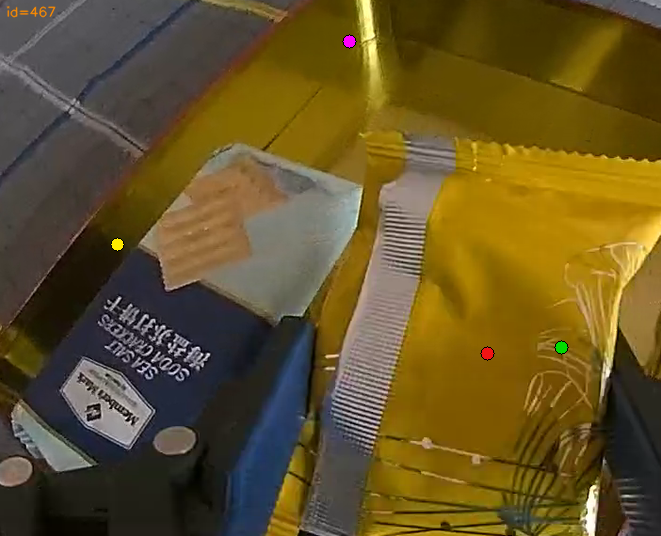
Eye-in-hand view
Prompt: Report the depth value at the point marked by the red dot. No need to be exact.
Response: 10 cm

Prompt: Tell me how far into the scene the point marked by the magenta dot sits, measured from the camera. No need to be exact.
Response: 25 cm

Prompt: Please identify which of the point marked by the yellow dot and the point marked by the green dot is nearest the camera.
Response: the point marked by the green dot

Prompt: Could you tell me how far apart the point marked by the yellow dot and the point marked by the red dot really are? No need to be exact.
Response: 14 cm

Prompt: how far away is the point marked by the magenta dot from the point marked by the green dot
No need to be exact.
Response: 20 cm

